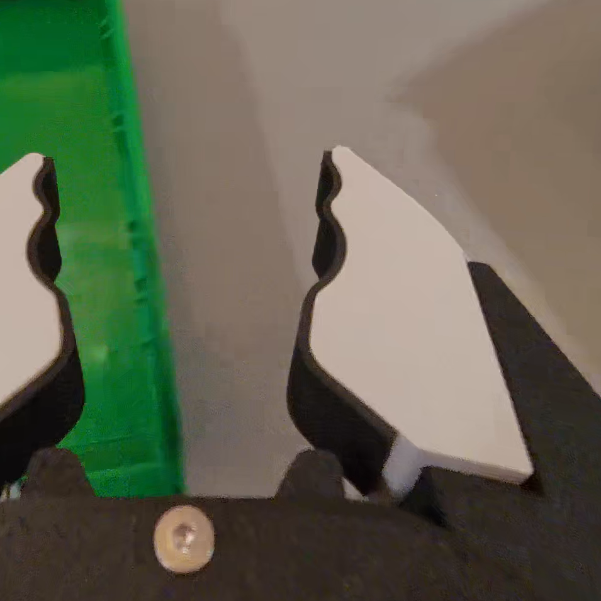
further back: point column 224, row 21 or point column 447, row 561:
Point column 224, row 21
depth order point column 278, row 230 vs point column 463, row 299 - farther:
Point column 278, row 230
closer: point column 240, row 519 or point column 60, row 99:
Point column 240, row 519
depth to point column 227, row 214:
27.5 centimetres
